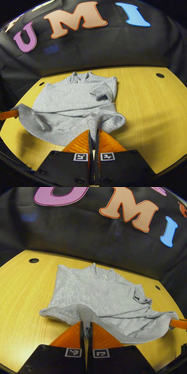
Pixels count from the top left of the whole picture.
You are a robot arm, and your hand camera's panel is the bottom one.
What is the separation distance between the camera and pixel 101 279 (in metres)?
0.387

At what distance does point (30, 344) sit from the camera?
0.124m

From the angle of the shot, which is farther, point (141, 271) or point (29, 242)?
point (141, 271)

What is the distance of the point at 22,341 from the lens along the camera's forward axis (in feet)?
0.393

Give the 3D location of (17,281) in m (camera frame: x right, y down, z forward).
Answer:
(-0.262, -0.001, 0.255)

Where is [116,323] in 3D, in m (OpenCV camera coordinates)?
(0.066, 0.135, 0.234)

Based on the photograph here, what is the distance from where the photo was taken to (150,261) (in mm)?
529

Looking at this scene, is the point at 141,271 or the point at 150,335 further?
the point at 141,271

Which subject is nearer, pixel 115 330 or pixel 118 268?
pixel 115 330

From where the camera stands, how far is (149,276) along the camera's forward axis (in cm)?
60.9

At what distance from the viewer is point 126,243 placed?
1.514ft

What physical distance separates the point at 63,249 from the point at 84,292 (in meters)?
0.324

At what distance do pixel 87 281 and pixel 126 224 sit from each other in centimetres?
38.8

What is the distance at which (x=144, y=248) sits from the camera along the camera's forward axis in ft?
1.562

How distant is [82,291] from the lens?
277 millimetres

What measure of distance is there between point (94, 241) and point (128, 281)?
0.915 feet

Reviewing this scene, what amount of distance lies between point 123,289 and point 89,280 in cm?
14.3
